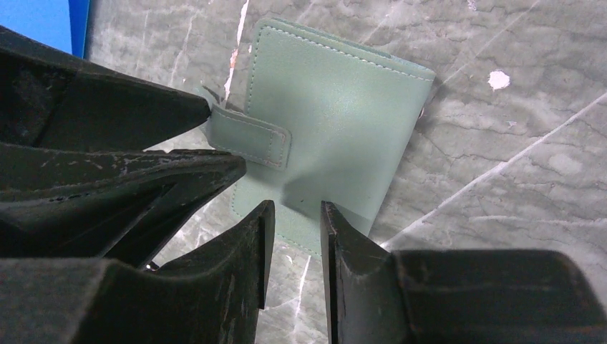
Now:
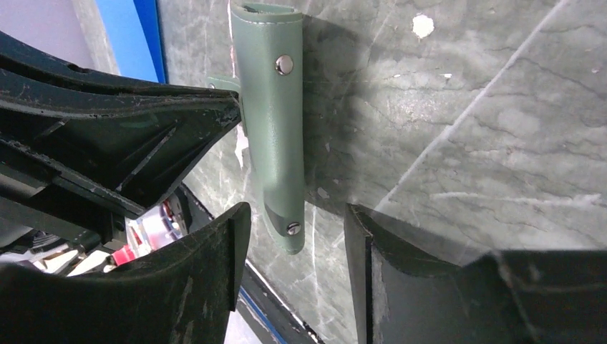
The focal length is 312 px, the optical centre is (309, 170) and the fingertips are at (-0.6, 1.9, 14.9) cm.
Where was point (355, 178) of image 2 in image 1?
[386, 201]
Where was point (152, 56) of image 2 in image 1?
[73, 34]
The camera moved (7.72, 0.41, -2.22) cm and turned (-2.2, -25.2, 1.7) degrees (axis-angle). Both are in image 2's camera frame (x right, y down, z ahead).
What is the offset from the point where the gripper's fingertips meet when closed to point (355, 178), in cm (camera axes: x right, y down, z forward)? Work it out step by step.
Match in image 1: (386, 201)
Lens distortion: small
Corrected for the turn = (386, 201) rotated by (2.2, 25.2, -1.7) degrees = (563, 190)
Shift in x = 563 - 355 = 208 px
Pixels from centre = 563 - 309 = 254 px
Depth = (focal length * move right - pixels from centre * move ahead) / shift = (312 * 7.72 - 254 * (-2.22)) / 208 = (2408.64 - (-563.88)) / 208 = 2972.52 / 208 = 14.3 cm
Right of the camera = (x - centre x) * depth / focal length = (355 - 309) * 14.3 / 312 = 2.1 cm
Down from the camera = (y - centre y) * depth / focal length = (178 - 170) * 14.3 / 312 = 0.4 cm
From the fingertips = (right, down, depth) - fingertips = (2.1, 0.4, 14.3) - (-0.6, 1.9, 14.9) = (2.7, -1.5, -0.6) cm
Between the fingers? maybe
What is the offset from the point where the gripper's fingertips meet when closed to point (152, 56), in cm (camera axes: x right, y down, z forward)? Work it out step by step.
Match in image 1: (73, 34)
Lens distortion: small
Corrected for the turn = (73, 34) rotated by (2.2, 25.2, -1.7) degrees = (238, 51)
Shift in x = 238 - 152 = 86 px
Pixels from centre = 238 - 309 = -71 px
Depth = (focal length * move right - pixels from centre * move ahead) / shift = (312 * 7.72 - (-71) * (-2.22)) / 86 = (2408.64 - 157.62) / 86 = 2251.02 / 86 = 26.2 cm
Right of the camera: about -13.3 cm
Down from the camera: about -9.7 cm
From the fingertips = (right, down, depth) - fingertips = (-13.3, -9.7, 26.2) - (-0.6, 1.9, 14.9) = (-12.7, -11.6, 11.3) cm
Between the fingers? no
